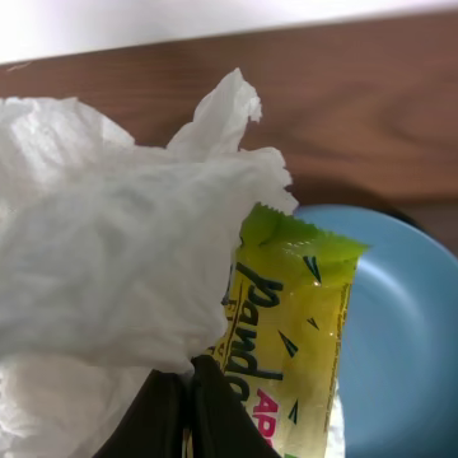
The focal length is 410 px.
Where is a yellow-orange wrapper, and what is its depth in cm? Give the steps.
Location: (276, 350)
Edge pixels: (230, 323), (340, 345)
Apparent span = √((340 - 230)² + (345 - 323)²) = 112 px
True span ≈ 2.5 cm
Depth = focal length · true span / apparent span = 410 · 2.5 / 112 = 9.2 cm
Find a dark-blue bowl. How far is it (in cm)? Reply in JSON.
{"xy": [429, 373], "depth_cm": 29.4}
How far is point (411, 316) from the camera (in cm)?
30.3
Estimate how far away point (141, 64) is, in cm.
37.5
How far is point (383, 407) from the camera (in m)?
0.296
